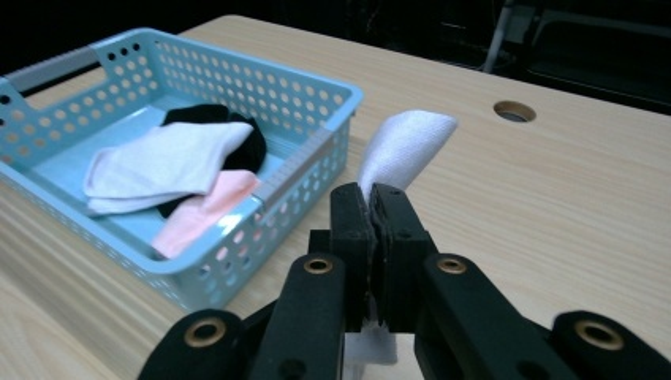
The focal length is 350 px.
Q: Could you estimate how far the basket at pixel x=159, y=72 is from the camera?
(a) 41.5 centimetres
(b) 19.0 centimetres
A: a
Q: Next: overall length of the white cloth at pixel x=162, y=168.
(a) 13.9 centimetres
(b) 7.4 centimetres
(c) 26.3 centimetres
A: a
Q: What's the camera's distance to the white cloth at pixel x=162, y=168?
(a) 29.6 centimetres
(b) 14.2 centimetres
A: a
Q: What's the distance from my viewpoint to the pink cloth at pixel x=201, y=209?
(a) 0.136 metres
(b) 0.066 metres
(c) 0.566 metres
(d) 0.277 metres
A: d
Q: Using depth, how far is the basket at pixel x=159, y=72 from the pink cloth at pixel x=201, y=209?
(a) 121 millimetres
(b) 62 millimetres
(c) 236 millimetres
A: c
